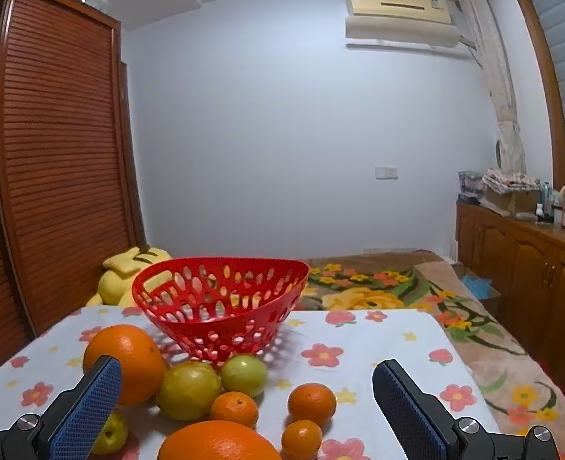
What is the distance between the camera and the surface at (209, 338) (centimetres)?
31.0 centimetres
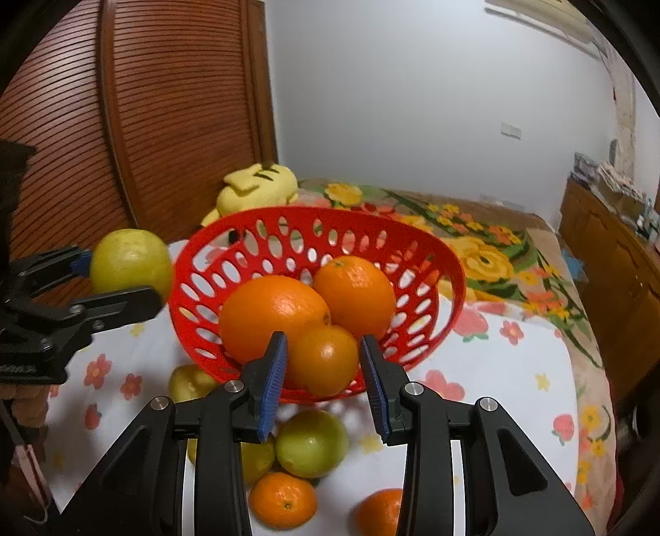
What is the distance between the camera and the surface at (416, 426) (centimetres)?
6.1 centimetres
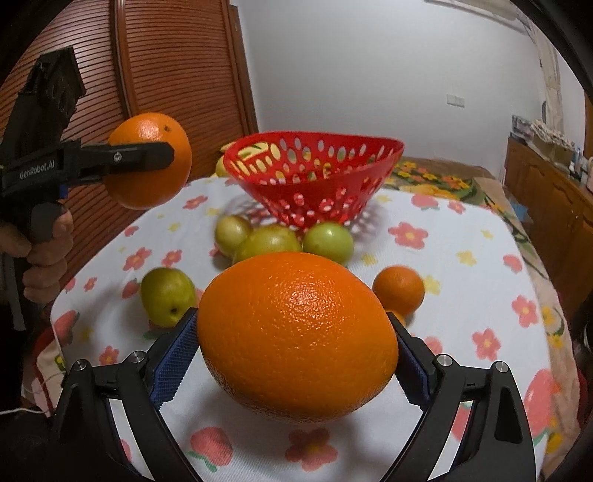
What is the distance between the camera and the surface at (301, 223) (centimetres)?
26.7 centimetres
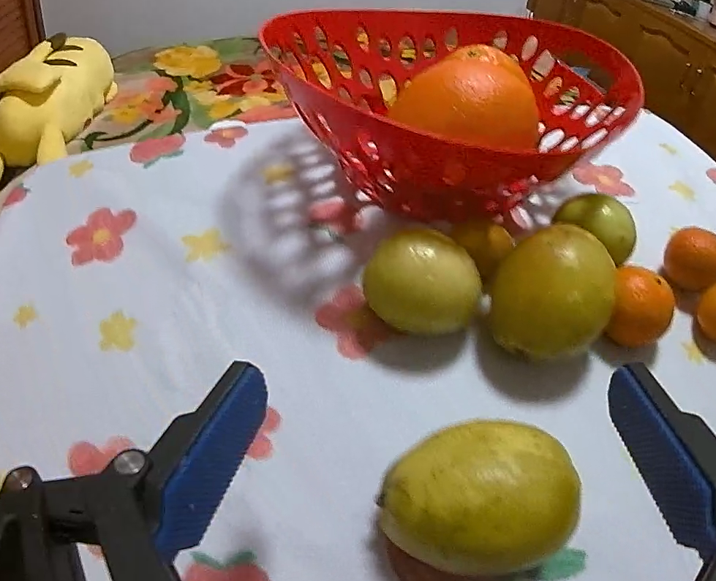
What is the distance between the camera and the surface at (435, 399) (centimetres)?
20.1 centimetres
